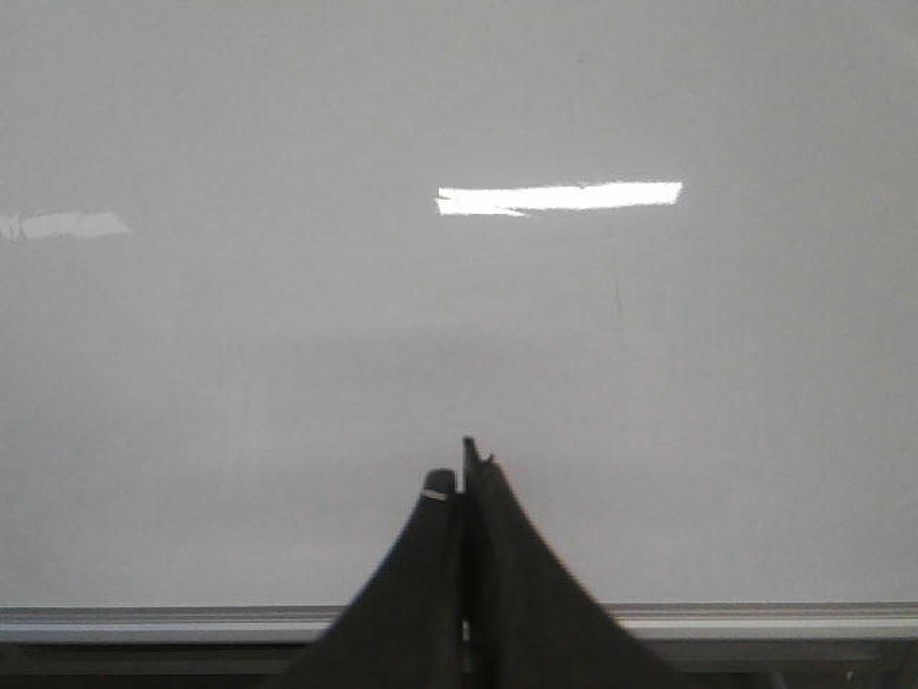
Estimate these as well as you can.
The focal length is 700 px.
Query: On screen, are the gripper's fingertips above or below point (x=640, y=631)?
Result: above
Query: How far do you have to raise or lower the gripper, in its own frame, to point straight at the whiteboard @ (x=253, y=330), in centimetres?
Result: 5.5 centimetres down
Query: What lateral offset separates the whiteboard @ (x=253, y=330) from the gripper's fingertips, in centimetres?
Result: 10.5 centimetres to the left
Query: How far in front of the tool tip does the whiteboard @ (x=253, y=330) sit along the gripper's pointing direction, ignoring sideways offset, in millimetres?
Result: approximately 232 millimetres
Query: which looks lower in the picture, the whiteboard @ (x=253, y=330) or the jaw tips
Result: the jaw tips
